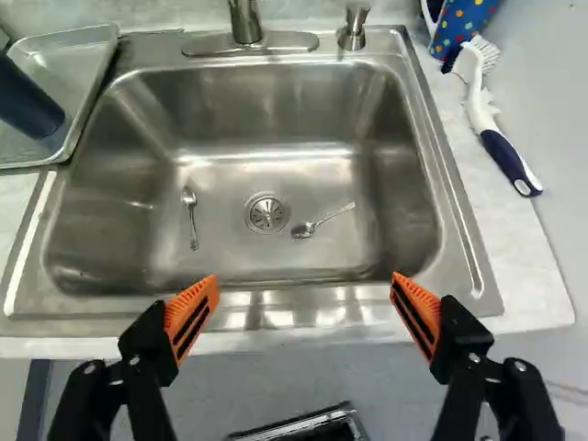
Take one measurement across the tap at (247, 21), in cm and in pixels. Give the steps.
Real span ≈ 4.6 cm
Endpoints: (231, 23), (258, 20)
Span in the image = √((258 − 231)² + (23 − 20)²) = 27 px
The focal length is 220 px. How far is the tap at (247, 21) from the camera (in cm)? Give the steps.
Depth = focal length × real span ÷ span in the image = 220 × 4.6 ÷ 27 = 37.5 cm
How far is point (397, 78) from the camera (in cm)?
39.2
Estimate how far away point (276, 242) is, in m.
0.510
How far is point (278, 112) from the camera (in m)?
0.491
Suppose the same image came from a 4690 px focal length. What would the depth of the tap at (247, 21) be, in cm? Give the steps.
Depth = focal length × real span ÷ span in the image = 4690 × 4.6 ÷ 27 = 799.0 cm
